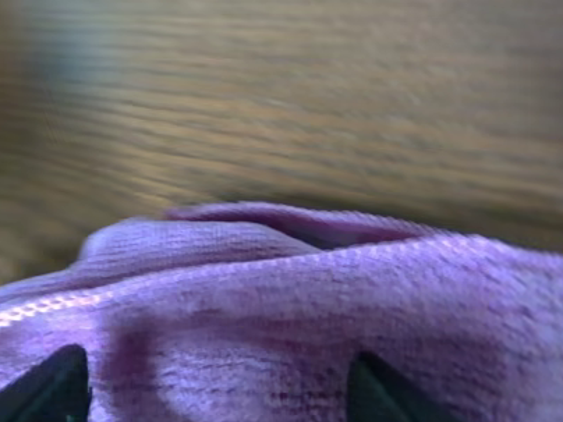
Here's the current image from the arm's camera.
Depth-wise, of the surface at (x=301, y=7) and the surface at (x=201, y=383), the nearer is the surface at (x=201, y=383).
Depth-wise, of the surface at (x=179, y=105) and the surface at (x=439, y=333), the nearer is the surface at (x=439, y=333).
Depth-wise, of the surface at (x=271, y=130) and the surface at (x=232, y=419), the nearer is the surface at (x=232, y=419).
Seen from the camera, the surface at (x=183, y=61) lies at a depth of 17.6 cm.
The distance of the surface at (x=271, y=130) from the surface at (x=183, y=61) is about 5.1 cm.
